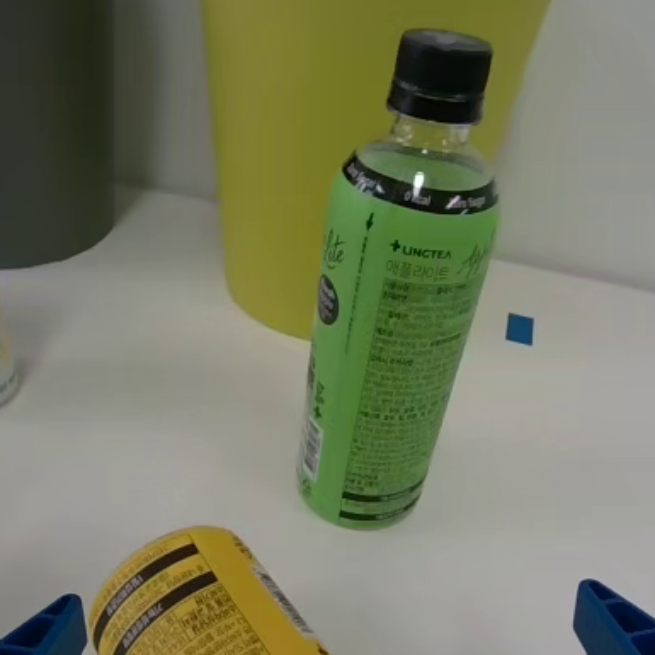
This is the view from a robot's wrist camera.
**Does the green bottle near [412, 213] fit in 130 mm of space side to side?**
yes

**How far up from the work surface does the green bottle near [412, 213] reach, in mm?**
It's 207 mm tall.

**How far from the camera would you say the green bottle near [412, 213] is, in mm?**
Its depth is about 218 mm.

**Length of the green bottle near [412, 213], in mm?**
206 mm, roughly.

